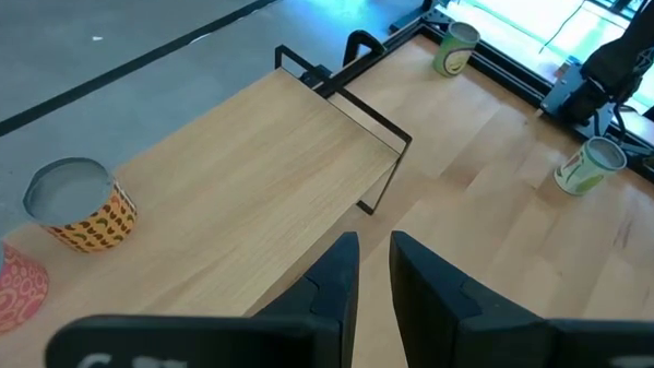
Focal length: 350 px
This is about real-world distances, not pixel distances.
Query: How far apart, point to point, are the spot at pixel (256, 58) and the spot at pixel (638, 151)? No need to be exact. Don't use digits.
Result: One hundred seventy-six centimetres
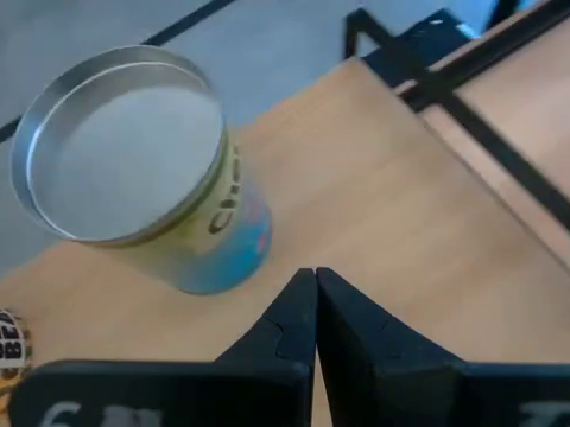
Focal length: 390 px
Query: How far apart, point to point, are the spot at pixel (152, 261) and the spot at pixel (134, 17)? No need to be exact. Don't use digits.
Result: One hundred ninety-three centimetres
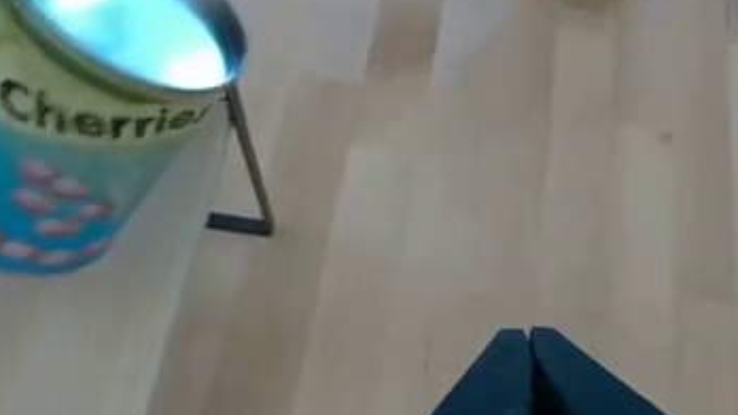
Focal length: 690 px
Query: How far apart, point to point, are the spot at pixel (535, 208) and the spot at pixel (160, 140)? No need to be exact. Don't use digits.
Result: Thirty-one centimetres
